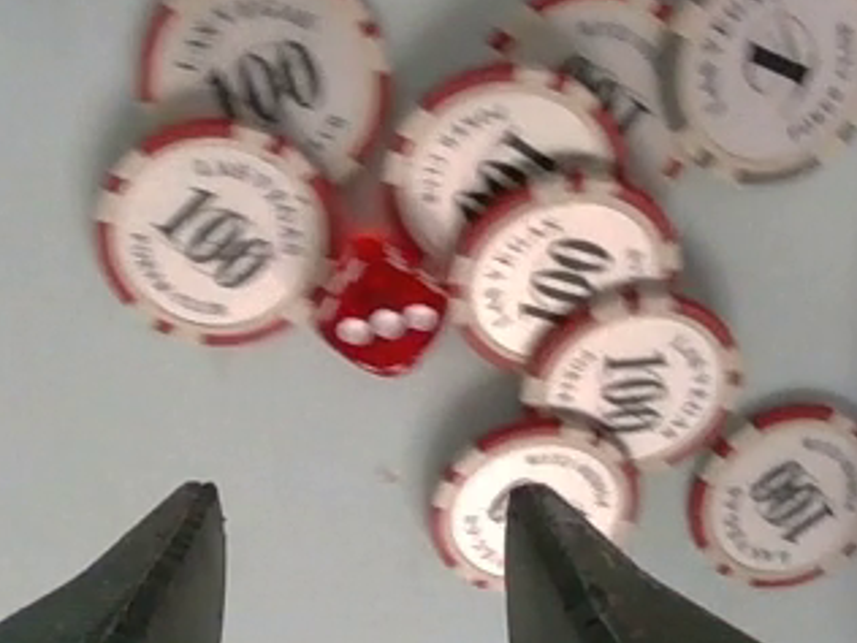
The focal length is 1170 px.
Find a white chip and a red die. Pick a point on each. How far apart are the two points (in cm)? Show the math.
White chip: at (776, 23), depth ≈ 19.0 cm
Red die: at (386, 299), depth ≈ 19.2 cm
Offset across the image ≈ 7.8 cm
Depth offset = 19.2 - 19.0 = 0.2 cm
Distance = √(offset across the image² + depth offset²) = √(7.8² + 0.2²) = 7.8 cm
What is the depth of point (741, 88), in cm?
19.4
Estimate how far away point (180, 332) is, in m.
0.202
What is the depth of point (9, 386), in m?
0.205
